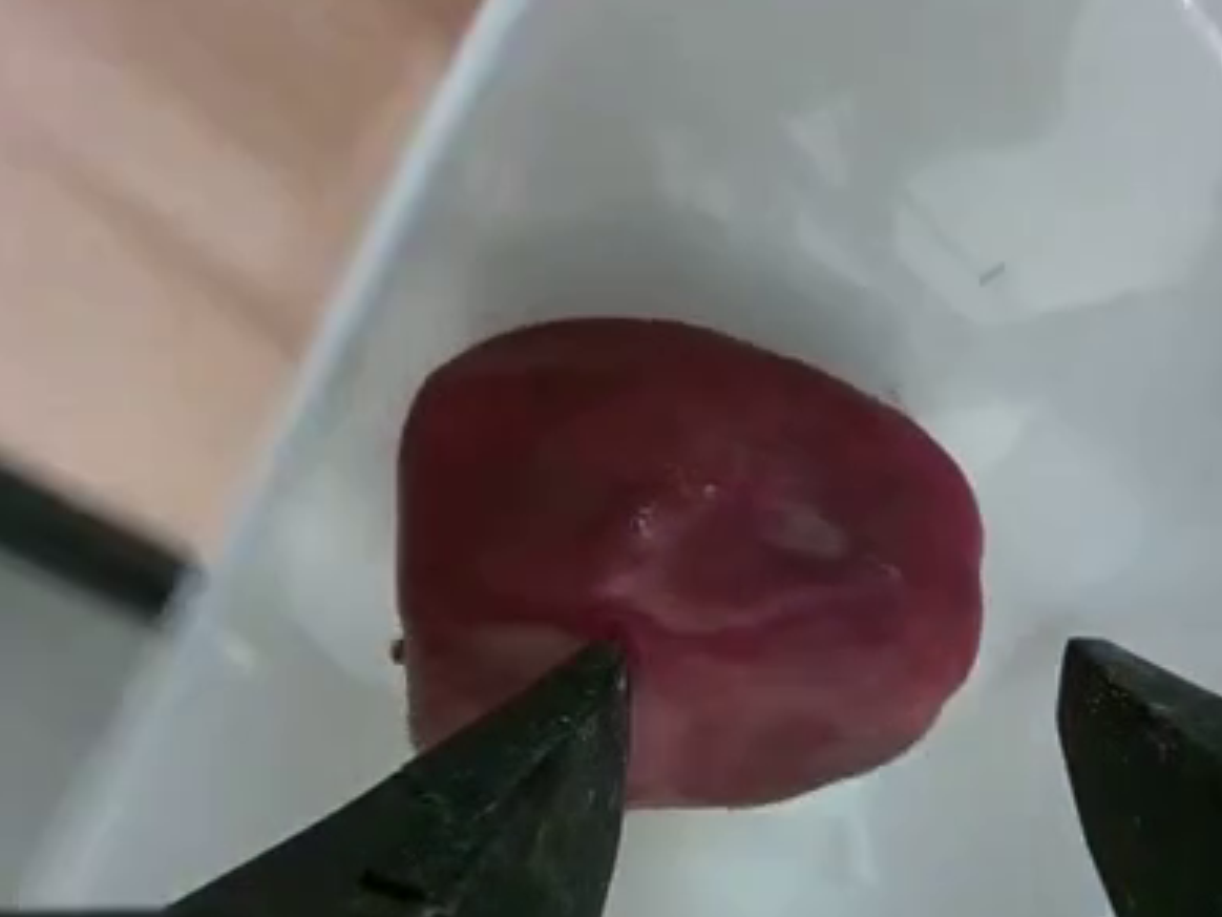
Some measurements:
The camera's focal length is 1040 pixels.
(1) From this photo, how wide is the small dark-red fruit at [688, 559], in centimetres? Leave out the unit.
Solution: 7.5
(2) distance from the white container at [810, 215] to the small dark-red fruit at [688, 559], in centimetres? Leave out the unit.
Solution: 5.9
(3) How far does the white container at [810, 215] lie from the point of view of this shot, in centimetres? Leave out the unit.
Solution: 14.8
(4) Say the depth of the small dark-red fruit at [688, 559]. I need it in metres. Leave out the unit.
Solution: 0.118
